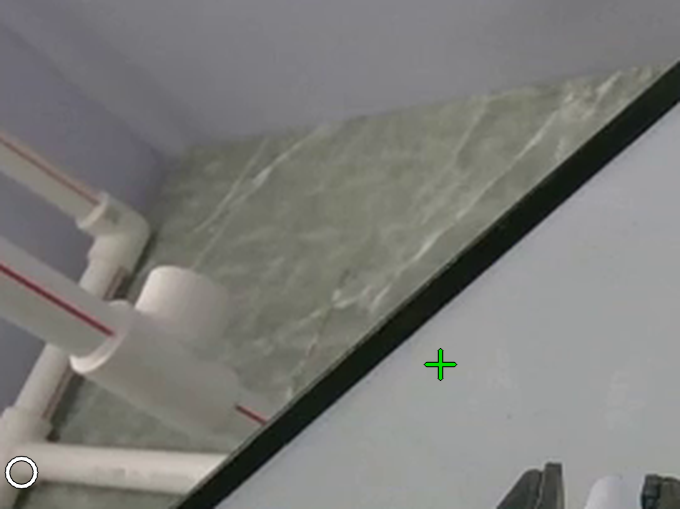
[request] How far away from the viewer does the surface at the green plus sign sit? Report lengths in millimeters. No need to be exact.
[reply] ~224 mm
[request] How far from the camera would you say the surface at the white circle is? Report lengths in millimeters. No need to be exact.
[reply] ~808 mm
